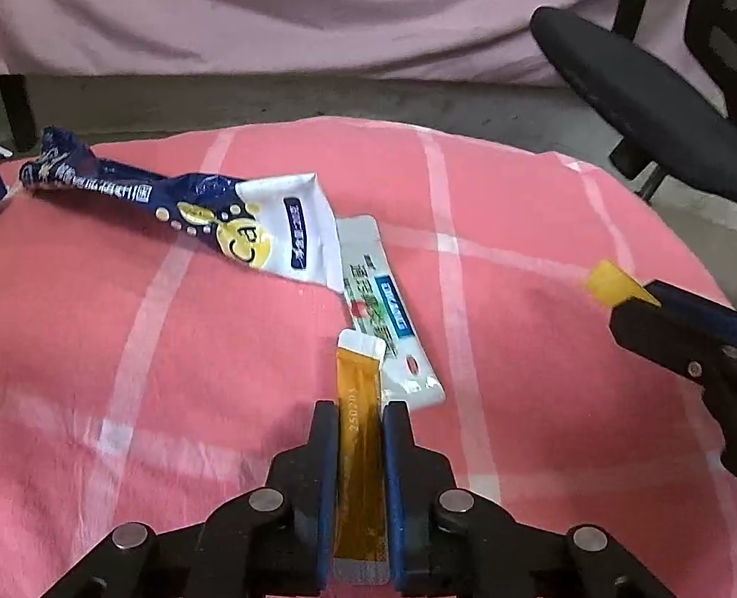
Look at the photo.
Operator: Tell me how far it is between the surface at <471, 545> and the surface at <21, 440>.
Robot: 11.5 cm
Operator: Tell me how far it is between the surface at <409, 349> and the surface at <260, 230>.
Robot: 6.4 cm
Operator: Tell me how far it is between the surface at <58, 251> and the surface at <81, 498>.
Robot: 9.4 cm
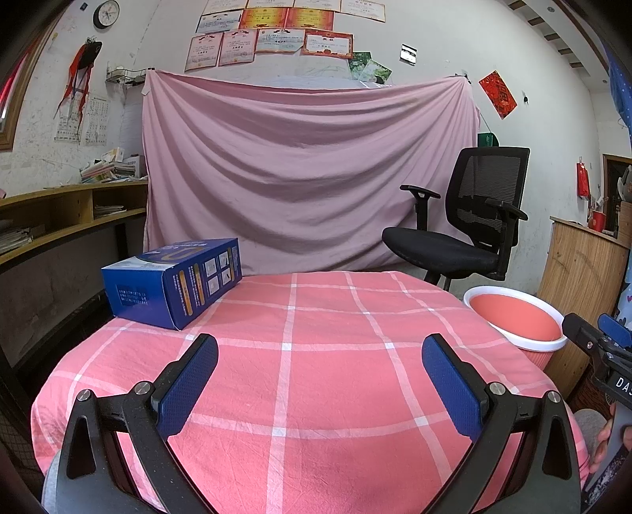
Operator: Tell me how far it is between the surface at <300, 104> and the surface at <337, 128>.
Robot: 22.1 cm
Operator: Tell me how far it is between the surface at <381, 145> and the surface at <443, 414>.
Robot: 119.8 cm
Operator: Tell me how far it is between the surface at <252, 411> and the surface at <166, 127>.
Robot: 126.8 cm
